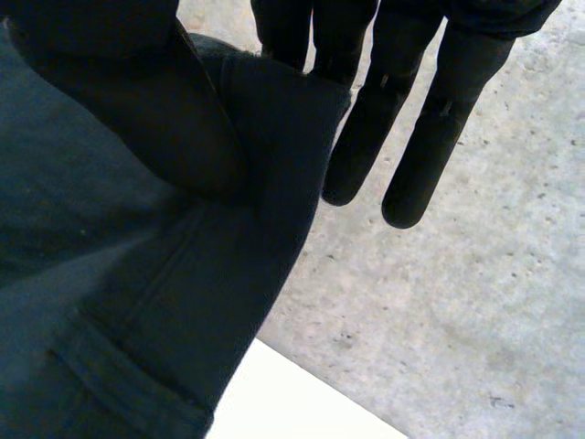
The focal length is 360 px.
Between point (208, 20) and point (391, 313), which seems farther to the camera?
point (208, 20)

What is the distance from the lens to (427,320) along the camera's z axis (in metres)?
0.498

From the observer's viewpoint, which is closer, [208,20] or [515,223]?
[515,223]

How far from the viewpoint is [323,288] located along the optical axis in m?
0.541

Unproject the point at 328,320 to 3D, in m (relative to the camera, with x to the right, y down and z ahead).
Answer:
(0.059, 0.155, 0.537)

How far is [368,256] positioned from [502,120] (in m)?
0.254

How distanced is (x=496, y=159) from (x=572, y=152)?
8.4 cm

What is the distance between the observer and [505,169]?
47.1 centimetres

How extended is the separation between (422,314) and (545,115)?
303 mm

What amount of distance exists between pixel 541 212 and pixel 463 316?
0.550 feet

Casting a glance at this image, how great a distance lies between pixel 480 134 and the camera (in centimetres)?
48.1

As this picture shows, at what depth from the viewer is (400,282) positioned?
20.05 inches

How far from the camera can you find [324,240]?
543mm

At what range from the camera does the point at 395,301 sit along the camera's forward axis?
0.511 meters

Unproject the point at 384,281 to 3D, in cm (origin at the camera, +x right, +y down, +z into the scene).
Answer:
(13.6, 9.3, 51.6)

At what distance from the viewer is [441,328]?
0.493 m
